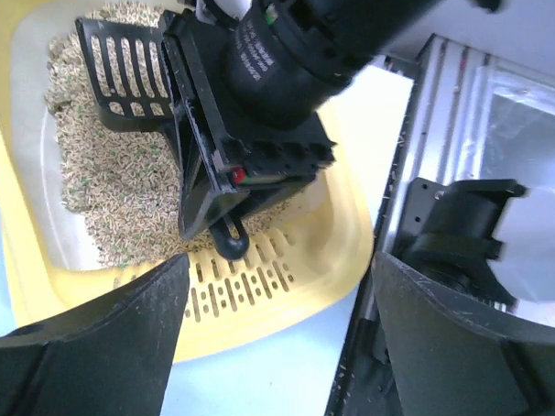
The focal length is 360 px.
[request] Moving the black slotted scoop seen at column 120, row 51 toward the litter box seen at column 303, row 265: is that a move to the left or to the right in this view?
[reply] right
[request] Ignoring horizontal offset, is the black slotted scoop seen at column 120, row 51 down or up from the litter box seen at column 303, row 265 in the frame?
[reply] up
